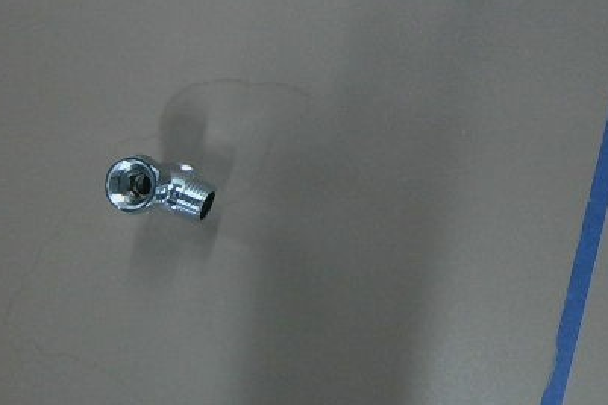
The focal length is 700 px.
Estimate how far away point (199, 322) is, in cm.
36.1
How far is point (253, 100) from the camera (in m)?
0.37
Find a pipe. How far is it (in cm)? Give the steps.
Location: (158, 191)
Opposite edges: (105, 182), (213, 191)
Apparent span = sqrt((213 - 105)^2 + (191 - 182)^2) = 108 px
True span: about 4.8 cm
Distance = focal length * true span / apparent span = 700 * 4.8 / 108 = 31.1 cm
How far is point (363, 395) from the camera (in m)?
0.35
